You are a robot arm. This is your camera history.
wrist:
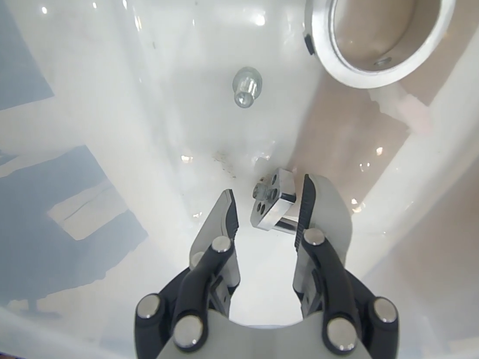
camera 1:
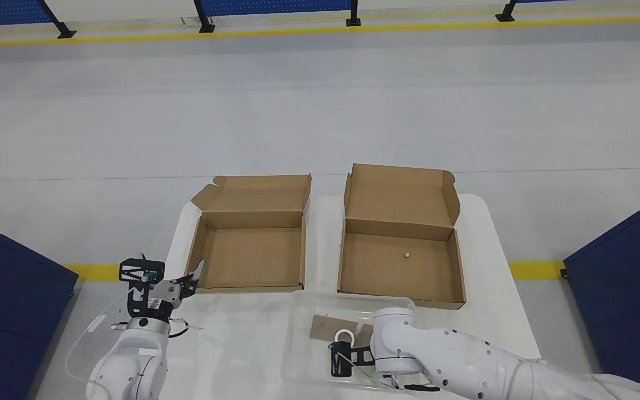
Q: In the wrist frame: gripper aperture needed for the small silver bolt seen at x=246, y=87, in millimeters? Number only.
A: 13
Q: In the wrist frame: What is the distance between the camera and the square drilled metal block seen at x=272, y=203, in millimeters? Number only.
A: 116
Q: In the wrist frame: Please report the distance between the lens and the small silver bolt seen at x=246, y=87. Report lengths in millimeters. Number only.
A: 89
